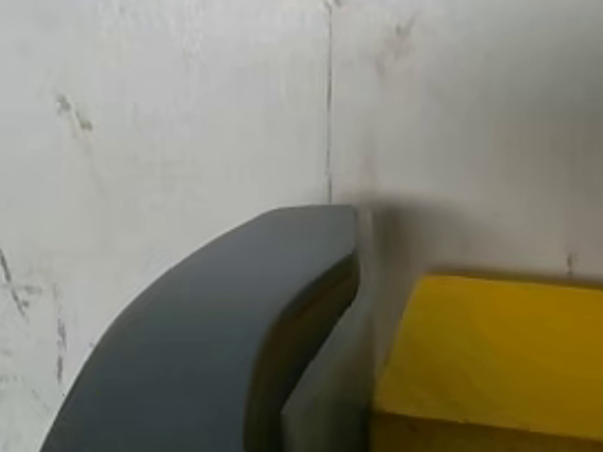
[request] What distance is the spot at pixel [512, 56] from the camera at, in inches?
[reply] Close to 5.8 inches.
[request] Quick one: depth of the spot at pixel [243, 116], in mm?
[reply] Depth: 161 millimetres.
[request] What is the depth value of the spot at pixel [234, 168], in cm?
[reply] 16.4 centimetres, roughly.
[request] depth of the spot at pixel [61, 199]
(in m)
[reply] Roughly 0.174 metres.
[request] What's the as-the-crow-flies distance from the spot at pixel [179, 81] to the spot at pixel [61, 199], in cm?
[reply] Looks like 3.5 centimetres.
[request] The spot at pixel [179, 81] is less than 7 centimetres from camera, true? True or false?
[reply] false
